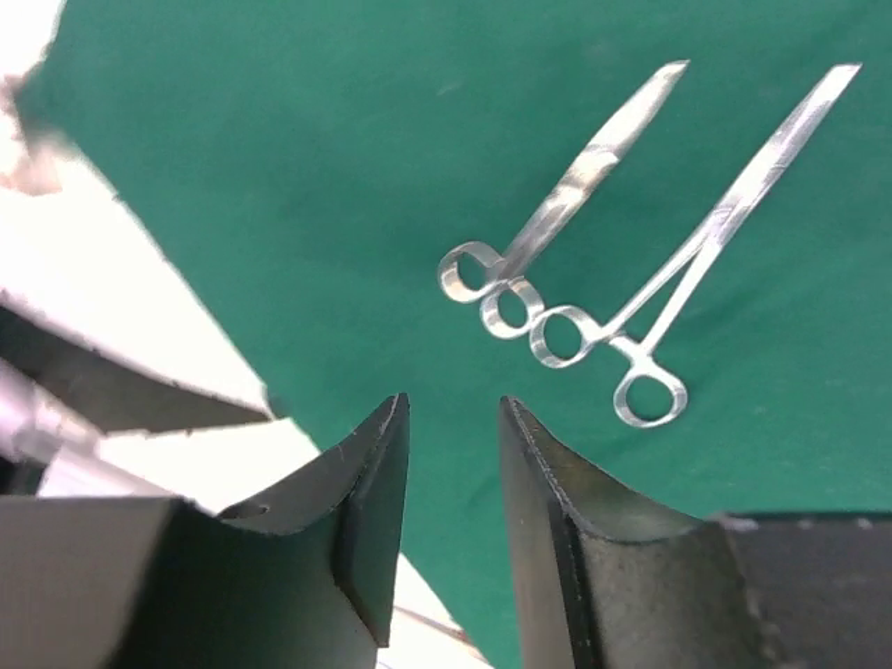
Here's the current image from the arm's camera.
Prompt: What's the left-right separation from the fingertips to the scissors @ (760, 174) in inches? Digits only. Count right as positive.
Response: +4.4

Prompt: Say whether the cloth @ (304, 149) is left of the gripper. Answer yes or no.
Response: yes

Prompt: How far must you still advance to be level with the scissors @ (760, 174) in inches? Digits only.
Response: 3.6

Prompt: What's the approach-axis offset to the cloth from the fingertips in inches? Digits only.
Response: 7.1

